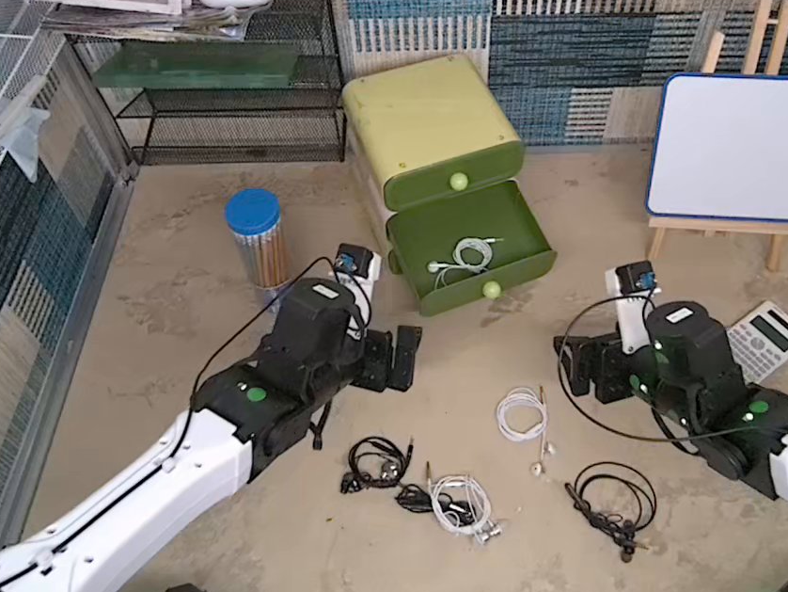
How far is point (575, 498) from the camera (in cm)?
84.3
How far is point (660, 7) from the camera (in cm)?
107.2
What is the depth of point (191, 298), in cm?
106.7
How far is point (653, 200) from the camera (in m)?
1.026
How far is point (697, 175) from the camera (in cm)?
98.8
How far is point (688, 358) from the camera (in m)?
0.638
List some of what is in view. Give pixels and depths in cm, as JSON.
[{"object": "green drawer cabinet", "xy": [439, 157], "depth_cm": 92.4}, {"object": "black earphones", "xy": [619, 498], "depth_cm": 86.7}, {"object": "black wire shelf rack", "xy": [273, 94], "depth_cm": 116.5}]
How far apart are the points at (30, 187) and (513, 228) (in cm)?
68.3
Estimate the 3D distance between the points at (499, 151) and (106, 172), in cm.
71.9
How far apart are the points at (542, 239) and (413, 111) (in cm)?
24.9
